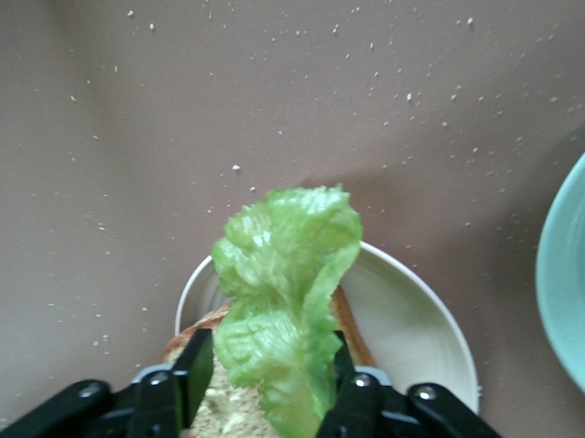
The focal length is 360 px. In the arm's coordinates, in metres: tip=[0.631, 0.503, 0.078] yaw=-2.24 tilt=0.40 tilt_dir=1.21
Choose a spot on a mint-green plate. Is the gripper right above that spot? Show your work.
Mint-green plate: pixel (567, 293)
Going straight down, the gripper lands at: (271, 349)
Offset right in the image ≈ 0.127 m
Offset up in the image ≈ 0.023 m
Image right, in the arm's axes = (cos(yaw), sin(yaw)) = (cos(-2.24), sin(-2.24)) = (-0.620, -0.784)
Image up, in the arm's axes = (-sin(yaw), cos(yaw)) = (0.784, -0.620)
Move = offset right * image right + offset up * image up = 0.127 * (-0.620, -0.784) + 0.023 * (0.784, -0.620) = (-0.061, -0.114) m
Goal = tip + move = (0.631, 0.503) + (-0.061, -0.114) = (0.570, 0.389) m
Distance to move = sqrt((-0.061)^2 + (-0.114)^2) = 0.129 m
Lined up (within 0.02 m)? 0.129 >= 0.02, so no
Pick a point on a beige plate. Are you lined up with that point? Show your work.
Beige plate: pixel (410, 309)
Going straight down, the gripper lands at: (271, 349)
Offset right in the image ≈ 0.057 m
Offset up in the image ≈ -0.002 m
Image right, in the arm's axes = (cos(yaw), sin(yaw)) = (cos(-2.24), sin(-2.24)) = (-0.620, -0.784)
Image up, in the arm's axes = (-sin(yaw), cos(yaw)) = (0.784, -0.620)
Move = offset right * image right + offset up * image up = 0.057 * (-0.620, -0.784) + (-0.002) * (0.784, -0.620) = (-0.037, -0.043) m
Goal = tip + move = (0.631, 0.503) + (-0.037, -0.043) = (0.594, 0.460) m
Distance to move = sqrt((-0.037)^2 + (-0.043)^2) = 0.057 m
Lined up (within 0.02 m)? 0.057 >= 0.02, so no
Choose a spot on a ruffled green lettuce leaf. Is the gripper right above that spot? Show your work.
Ruffled green lettuce leaf: pixel (283, 293)
Going straight down, the gripper lands at: (271, 349)
Offset right in the image ≈ 0.006 m
Offset up in the image ≈ 0.029 m
Image right, in the arm's axes = (cos(yaw), sin(yaw)) = (cos(-2.24), sin(-2.24)) = (-0.620, -0.784)
Image up, in the arm's axes = (-sin(yaw), cos(yaw)) = (0.784, -0.620)
Move = offset right * image right + offset up * image up = 0.006 * (-0.620, -0.784) + 0.029 * (0.784, -0.620) = (0.019, -0.023) m
Goal = tip + move = (0.631, 0.503) + (0.019, -0.023) = (0.650, 0.480) m
Distance to move = sqrt(0.019^2 + (-0.023)^2) = 0.030 m
Lined up (within 0.02 m)? 0.030 >= 0.02, so no
